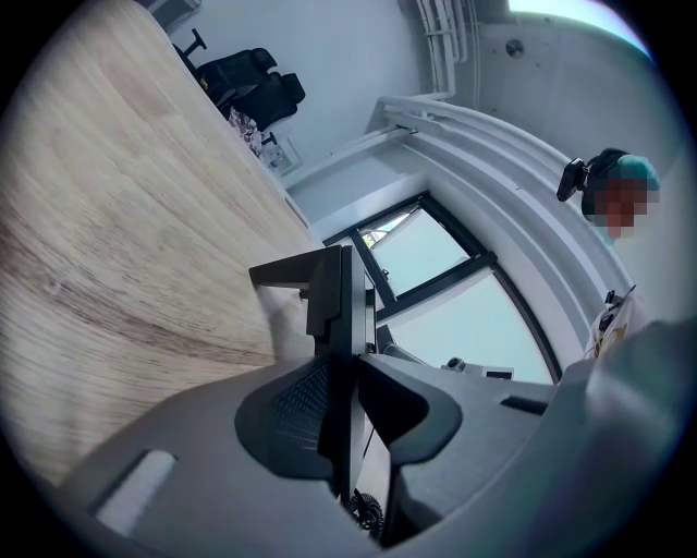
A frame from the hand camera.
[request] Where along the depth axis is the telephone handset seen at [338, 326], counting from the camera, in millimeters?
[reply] 101 millimeters.
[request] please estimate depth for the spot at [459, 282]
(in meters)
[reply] It's 1.075 meters away.
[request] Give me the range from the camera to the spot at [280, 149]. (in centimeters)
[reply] The camera is 137.1 centimeters from the spot at [280, 149].
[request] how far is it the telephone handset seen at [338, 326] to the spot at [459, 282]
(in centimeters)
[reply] I'd say 127.5 centimeters.
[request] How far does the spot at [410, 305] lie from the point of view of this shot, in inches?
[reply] Its depth is about 44.0 inches.
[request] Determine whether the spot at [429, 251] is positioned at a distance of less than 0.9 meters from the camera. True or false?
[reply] false
